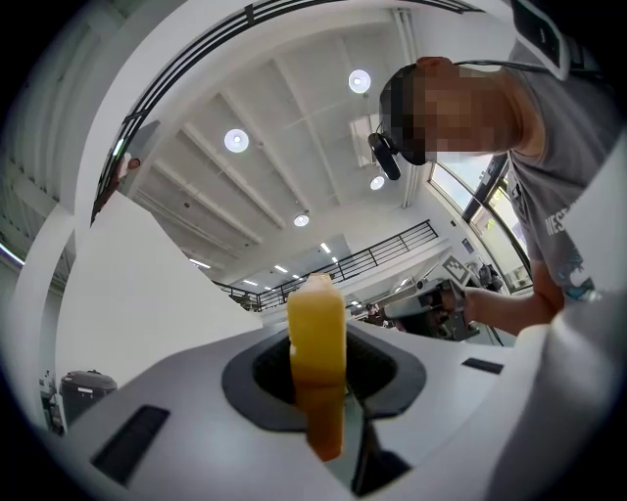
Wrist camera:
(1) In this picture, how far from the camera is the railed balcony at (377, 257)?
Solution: 5.406 metres
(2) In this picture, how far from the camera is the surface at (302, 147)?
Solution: 4.196 metres
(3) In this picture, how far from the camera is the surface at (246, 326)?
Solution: 3.125 metres
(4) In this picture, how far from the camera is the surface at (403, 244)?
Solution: 5.154 metres
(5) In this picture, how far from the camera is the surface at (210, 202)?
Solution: 4.737 metres
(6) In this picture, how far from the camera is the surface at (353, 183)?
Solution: 5.747 metres
